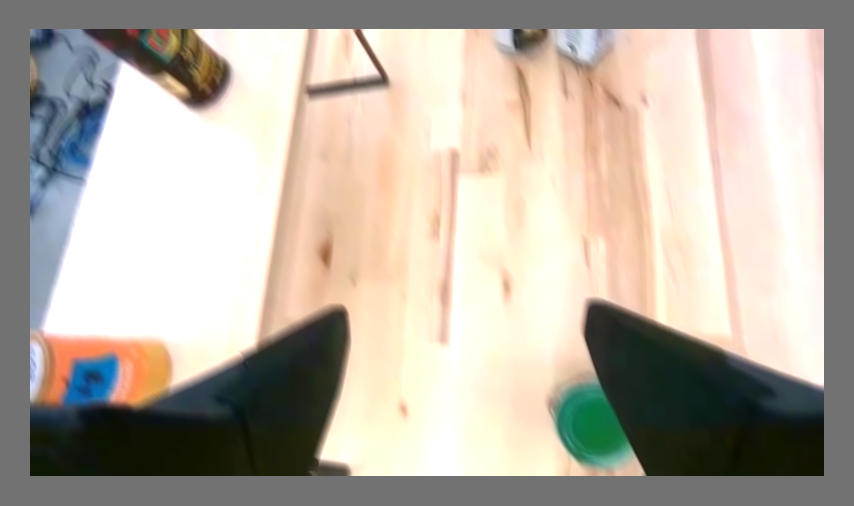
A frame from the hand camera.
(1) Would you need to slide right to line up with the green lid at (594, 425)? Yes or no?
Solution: Yes.
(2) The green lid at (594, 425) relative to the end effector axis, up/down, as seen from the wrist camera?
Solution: Down 4.3 in.
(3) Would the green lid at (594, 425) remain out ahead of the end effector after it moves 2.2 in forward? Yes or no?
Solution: Yes.
